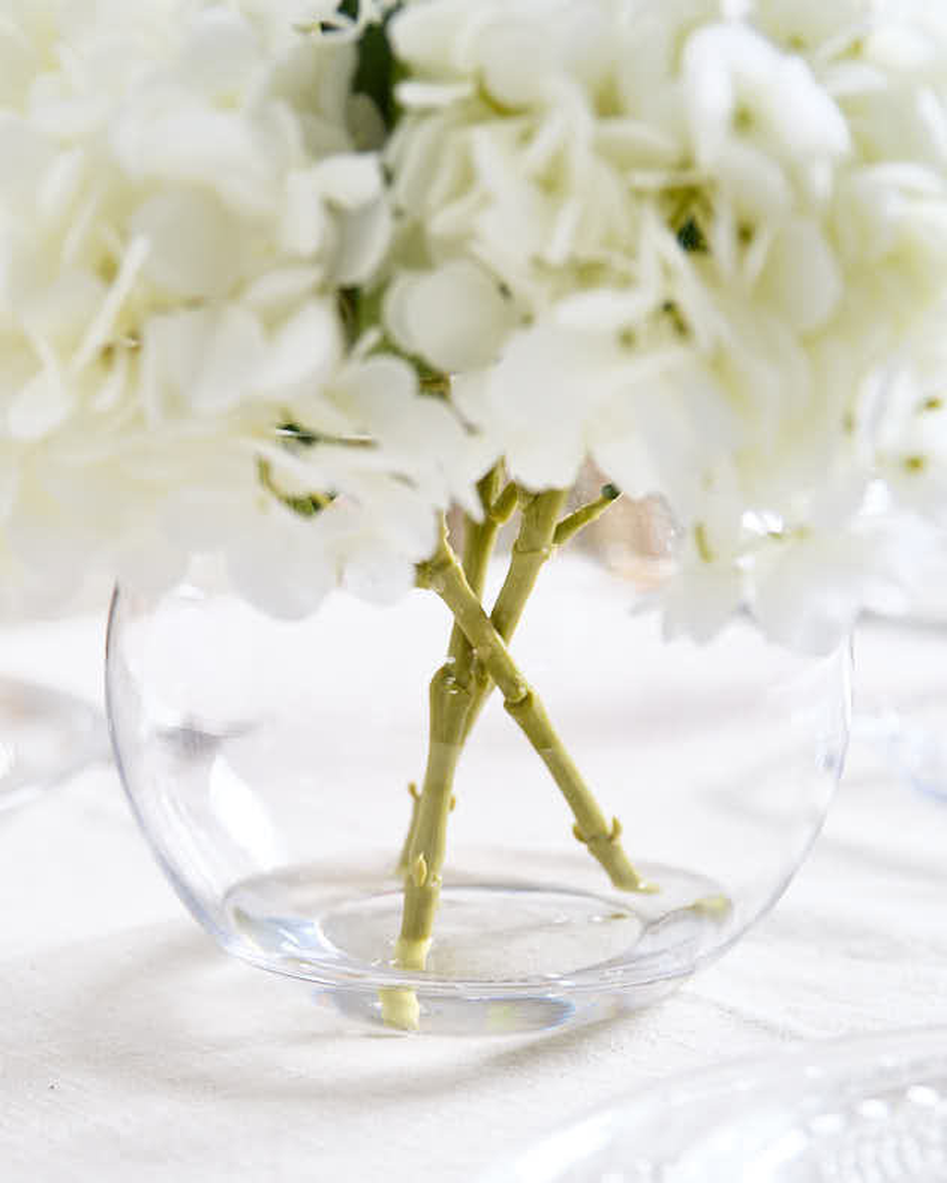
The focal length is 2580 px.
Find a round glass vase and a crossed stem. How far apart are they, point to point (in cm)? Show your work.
Round glass vase: at (516, 870), depth ~ 53.8 cm
Crossed stem: at (463, 713), depth ~ 52.2 cm
Gap across the image ~ 3.5 cm
Depth gap = 53.8 - 52.2 = 1.6 cm
Total distance = sqrt(gap across the image**2 + depth gap**2) = sqrt(3.5**2 + 1.6**2) = 3.8 cm
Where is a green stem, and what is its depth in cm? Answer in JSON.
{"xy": [459, 641], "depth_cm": 51.9}
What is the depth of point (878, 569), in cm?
43.8
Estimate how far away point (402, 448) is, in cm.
41.7
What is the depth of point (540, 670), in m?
0.52
